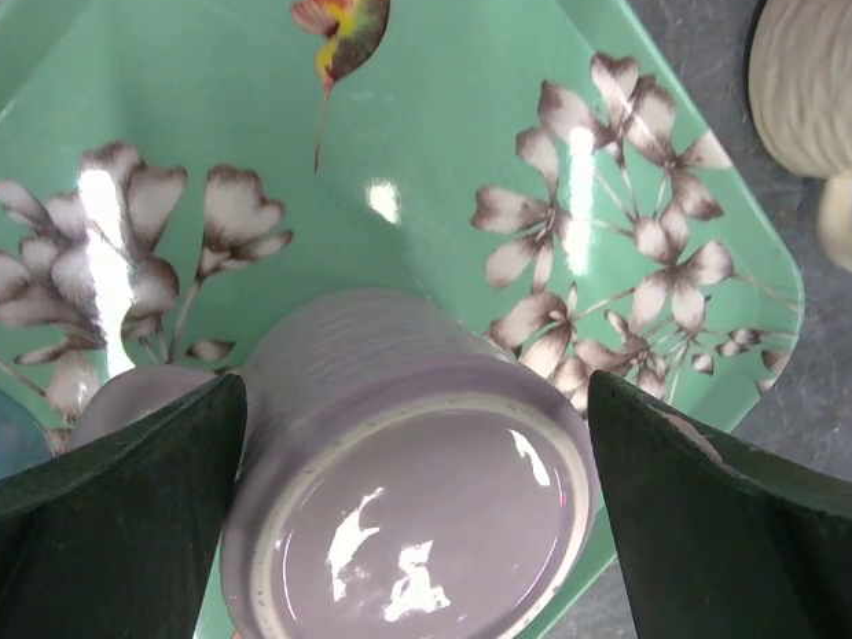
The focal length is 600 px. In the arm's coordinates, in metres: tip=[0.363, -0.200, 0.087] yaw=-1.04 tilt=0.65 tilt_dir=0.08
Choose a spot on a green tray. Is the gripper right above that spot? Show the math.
Green tray: pixel (624, 274)
Where the gripper would land: (413, 385)
Gap right in the picture ≈ 0.115 m
Gap up in the picture ≈ 0.002 m
Picture right, in the arm's axes = (cos(yaw), sin(yaw)) = (cos(-1.04), sin(-1.04)) = (0.506, -0.862)
Picture up, in the arm's axes = (-sin(yaw), cos(yaw)) = (0.862, 0.506)
Move = gap right * picture right + gap up * picture up = 0.115 * (0.506, -0.862) + 0.002 * (0.862, 0.506) = (0.060, -0.098) m
Goal = tip + move = (0.363, -0.200) + (0.060, -0.098) = (0.423, -0.298) m
Distance to move = sqrt(0.060^2 + (-0.098)^2) = 0.115 m
Lined up (within 0.02 m)? 0.115 >= 0.02, so no
